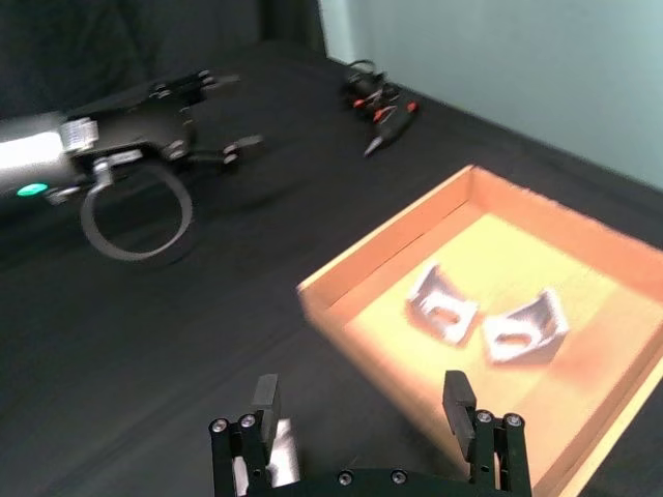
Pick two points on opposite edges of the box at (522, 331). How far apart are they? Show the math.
Real span ~ 19.9 cm
Edge pixels: (378, 228), (635, 412)
Span in the image = sqrt((635 - 378)**2 + (412 - 228)**2) = 316 px
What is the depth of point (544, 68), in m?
0.68
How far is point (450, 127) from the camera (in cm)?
49.7
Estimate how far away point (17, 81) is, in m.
0.68
